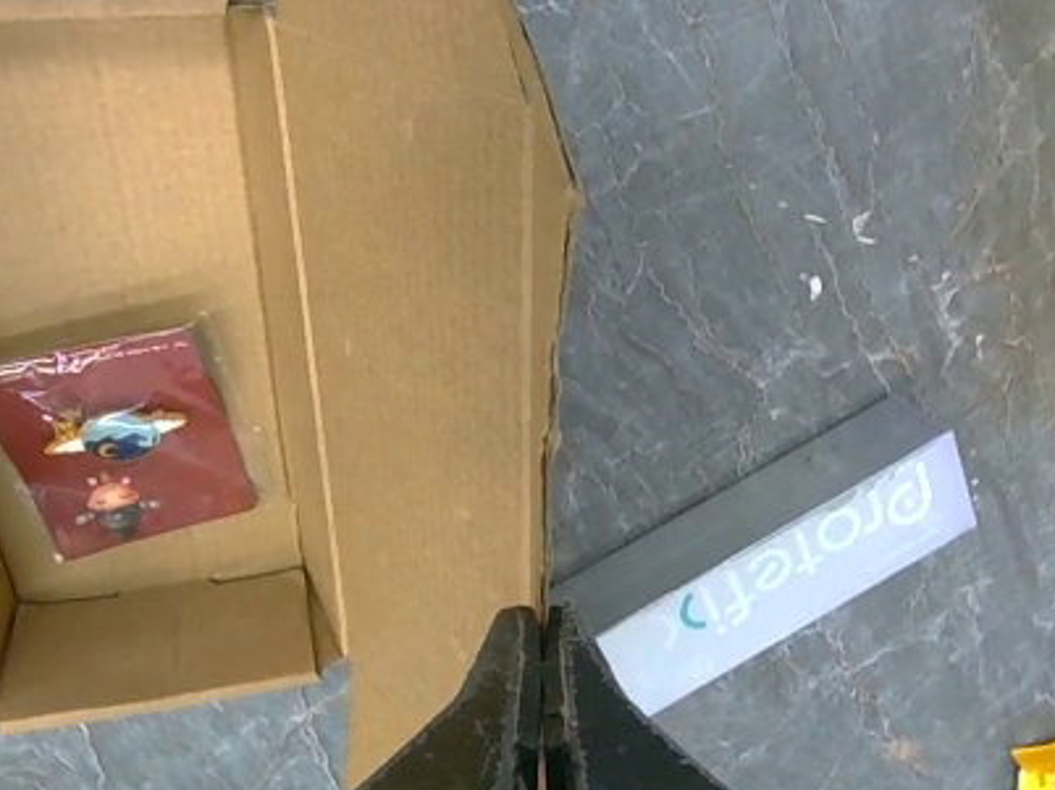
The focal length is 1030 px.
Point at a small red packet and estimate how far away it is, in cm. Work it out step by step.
Location: (114, 431)
Endpoints: (16, 466), (223, 409)
Span in the image = √((223 - 16)² + (466 - 409)²) = 215 px
Real span ≈ 5.8 cm
Distance = focal length · real span / span in the image = 1030 · 5.8 / 215 = 27.8 cm
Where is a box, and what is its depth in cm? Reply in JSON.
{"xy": [24, 161], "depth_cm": 25.6}
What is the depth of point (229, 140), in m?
0.26
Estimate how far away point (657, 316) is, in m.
0.33
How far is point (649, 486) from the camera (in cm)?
36.3
